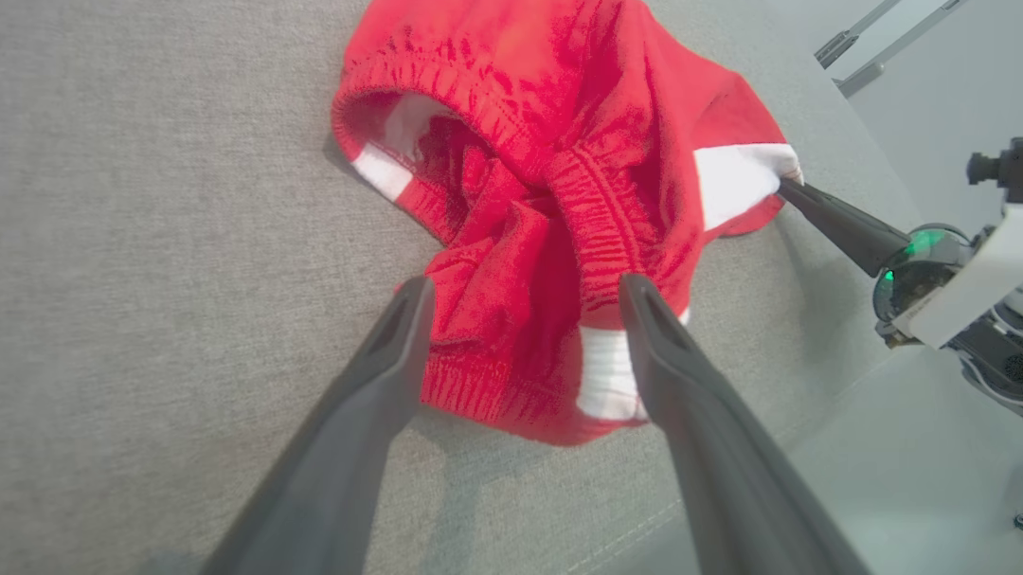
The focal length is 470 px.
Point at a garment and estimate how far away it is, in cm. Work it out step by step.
Position in the image: (579, 152)
Edges: (342, 73), (688, 292)
Size in the image = √((688 − 342)² + (292 − 73)²) = 409 px
Real size ≈ 12.8 cm
Depth = focal length × real size ÷ size in the image = 470 × 12.8 ÷ 409 = 14.7 cm
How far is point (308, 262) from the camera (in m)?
0.155
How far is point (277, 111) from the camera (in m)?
0.169
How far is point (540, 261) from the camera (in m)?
0.140
